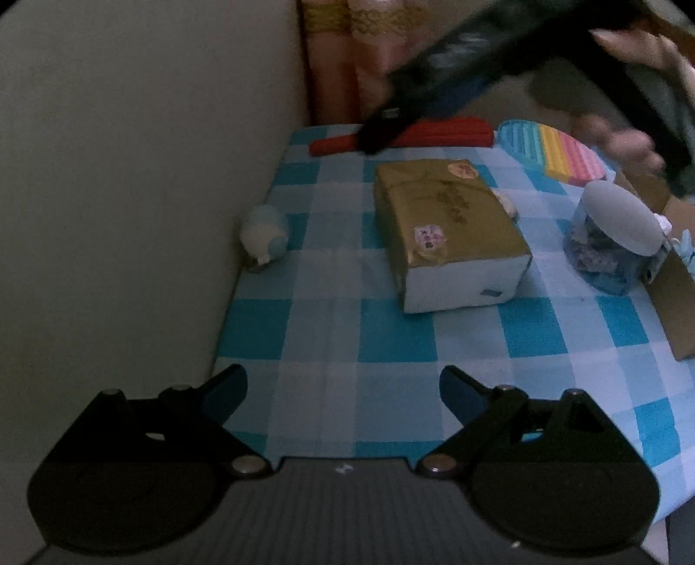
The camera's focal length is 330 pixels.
Operator: Who is nearer to the camera, the spot at (315,201) or the spot at (392,305)?
Robot: Pretty sure it's the spot at (392,305).
Operator: What is the Euclidean distance between the spot at (496,140) and the spot at (431,139)?
Robot: They're about 11.9 centimetres apart.
Operator: Is the spot at (496,140) less than 20 centimetres from the camera? True or false?
Robot: false
Operator: Report the depth value at the spot at (431,139).
Robot: That's 40.2 centimetres.
Operator: What's the z-distance of the spot at (310,313) from the camera?
Robot: 24.8 centimetres, roughly.
Operator: Depth reading at the spot at (610,371)?
Robot: Roughly 18.7 centimetres.
